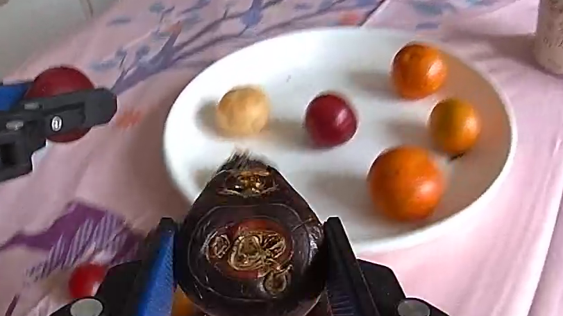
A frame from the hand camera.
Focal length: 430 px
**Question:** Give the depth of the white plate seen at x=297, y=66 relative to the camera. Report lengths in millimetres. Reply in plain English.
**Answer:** The depth of the white plate seen at x=297, y=66 is 403 millimetres.

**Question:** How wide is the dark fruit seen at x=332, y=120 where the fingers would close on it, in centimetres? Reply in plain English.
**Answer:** The true width of the dark fruit seen at x=332, y=120 is 3.5 centimetres.

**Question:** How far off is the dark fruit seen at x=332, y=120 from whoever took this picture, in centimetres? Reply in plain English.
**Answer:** The dark fruit seen at x=332, y=120 lies at roughly 29.5 centimetres from the camera.

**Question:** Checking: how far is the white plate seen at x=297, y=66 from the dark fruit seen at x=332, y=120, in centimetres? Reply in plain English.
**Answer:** distance from the white plate seen at x=297, y=66 to the dark fruit seen at x=332, y=120 is roughly 12.0 centimetres

